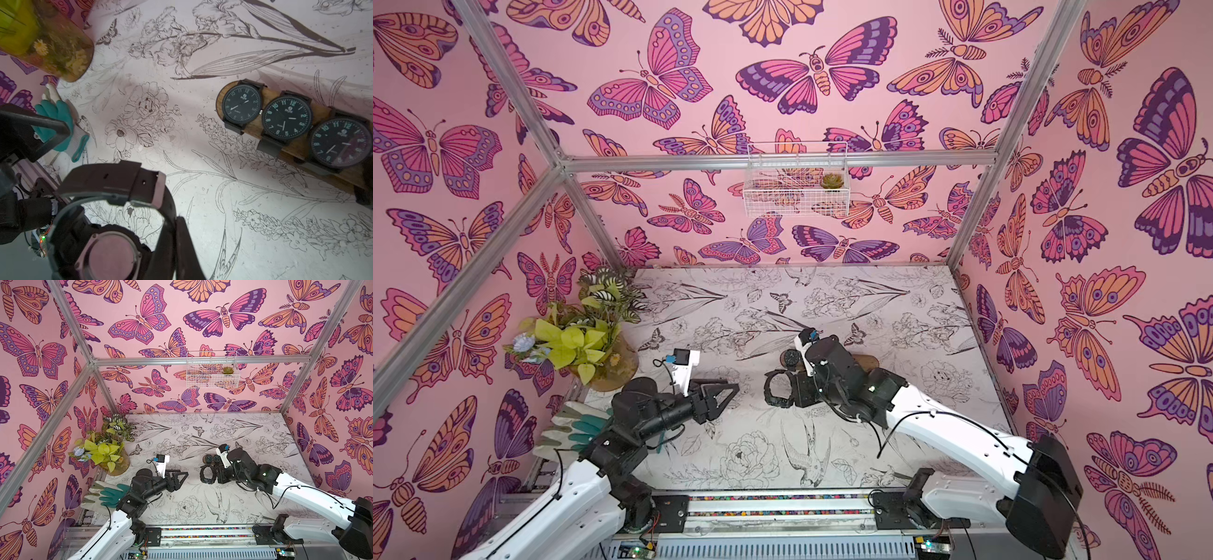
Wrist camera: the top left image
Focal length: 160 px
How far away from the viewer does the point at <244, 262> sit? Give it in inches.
around 8.8 inches
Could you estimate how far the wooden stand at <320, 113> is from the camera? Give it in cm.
around 15.3 centimeters
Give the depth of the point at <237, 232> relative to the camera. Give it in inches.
around 9.2 inches
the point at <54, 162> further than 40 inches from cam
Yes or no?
no
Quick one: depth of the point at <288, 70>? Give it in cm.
around 25.3 centimeters
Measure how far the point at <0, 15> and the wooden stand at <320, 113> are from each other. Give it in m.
around 0.534 meters
